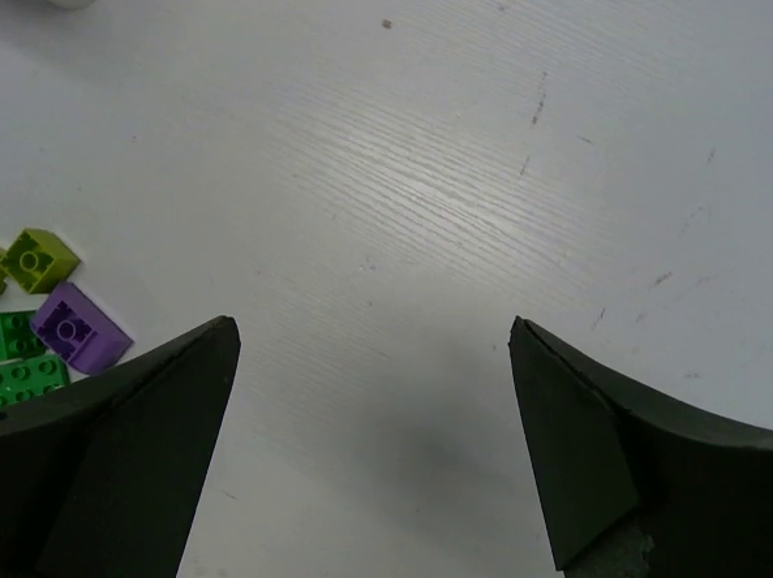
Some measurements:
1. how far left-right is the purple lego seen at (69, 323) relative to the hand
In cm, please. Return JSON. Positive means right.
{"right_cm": -20.6}
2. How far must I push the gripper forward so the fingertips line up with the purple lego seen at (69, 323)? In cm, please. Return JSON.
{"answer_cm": 10.0}
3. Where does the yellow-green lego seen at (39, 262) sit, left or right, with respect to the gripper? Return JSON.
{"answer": "left"}
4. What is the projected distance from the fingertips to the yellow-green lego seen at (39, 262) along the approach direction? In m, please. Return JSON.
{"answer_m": 0.133}
